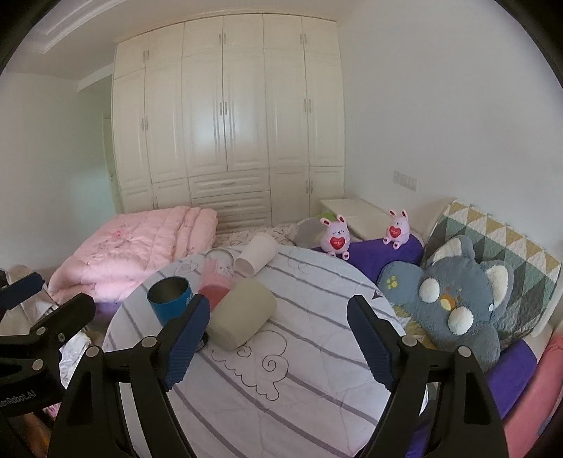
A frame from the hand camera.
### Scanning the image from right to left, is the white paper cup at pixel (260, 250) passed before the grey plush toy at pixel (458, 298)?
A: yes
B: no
B

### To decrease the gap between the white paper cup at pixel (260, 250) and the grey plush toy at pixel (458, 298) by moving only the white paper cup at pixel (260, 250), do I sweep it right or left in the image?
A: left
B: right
B

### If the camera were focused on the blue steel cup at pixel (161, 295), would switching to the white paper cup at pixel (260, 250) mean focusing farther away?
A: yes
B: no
A

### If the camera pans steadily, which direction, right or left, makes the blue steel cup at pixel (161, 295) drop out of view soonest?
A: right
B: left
A

